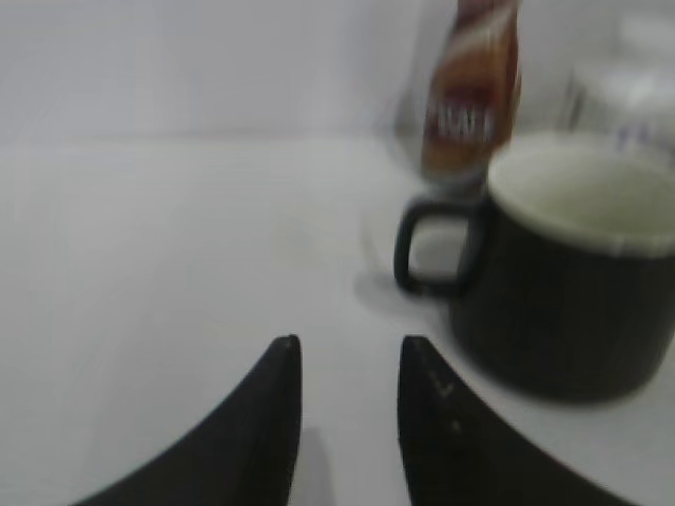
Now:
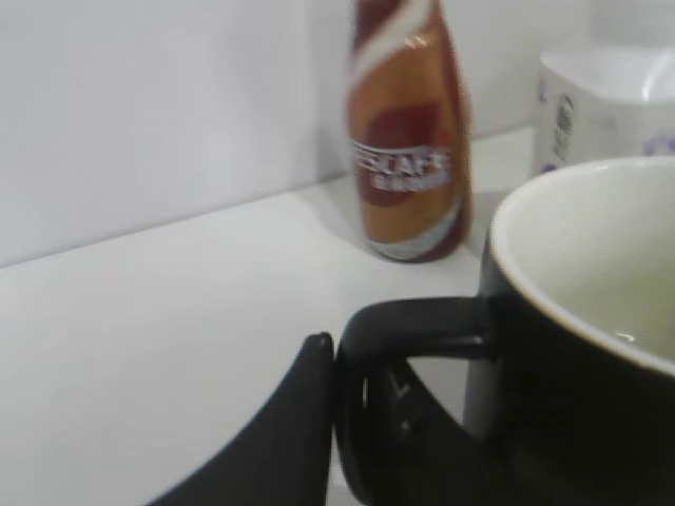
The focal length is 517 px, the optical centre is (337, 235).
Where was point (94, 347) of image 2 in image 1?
[225, 196]
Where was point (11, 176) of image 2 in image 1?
[189, 72]
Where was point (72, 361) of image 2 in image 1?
[210, 200]
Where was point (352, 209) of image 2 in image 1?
[416, 156]
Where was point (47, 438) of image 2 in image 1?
[195, 236]
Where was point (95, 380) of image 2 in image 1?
[225, 214]
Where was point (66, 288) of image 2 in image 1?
[206, 159]
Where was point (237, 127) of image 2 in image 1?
[349, 75]
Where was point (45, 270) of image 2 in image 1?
[191, 145]
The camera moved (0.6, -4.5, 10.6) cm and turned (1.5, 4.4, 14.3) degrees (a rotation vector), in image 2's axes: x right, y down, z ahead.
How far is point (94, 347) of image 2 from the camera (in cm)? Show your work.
In image 1: (225, 196)
Lens distortion: small
Without the rotation = (225, 196) rotated by (-1.5, -4.4, -14.3) degrees = (179, 243)
Disparity in y = 243 - 347 = -104 px
Pixels from centre = 243 - 235 = 8 px
Depth = (focal length · move down - pixels from centre · move ahead) / disparity = (517 · (-4.5) - 8 · 10.6) / (-104) = (-2326.5 - 84.8) / (-104) = -2411.3 / (-104) = 23.2 cm
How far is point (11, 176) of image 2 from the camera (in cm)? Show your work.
In image 1: (189, 72)
Lens distortion: small
Without the rotation = (189, 72) rotated by (-1.5, -4.4, -14.3) degrees = (111, 130)
Disparity in x = 111 - 11 = 100 px
Pixels from centre = 111 - 337 = -226 px
Depth = (focal length · move right - pixels from centre · move ahead) / disparity = (517 · 0.6 - (-226) · 10.6) / 100 = (310.2 - (-2395.6)) / 100 = 2705.8 / 100 = 27.1 cm
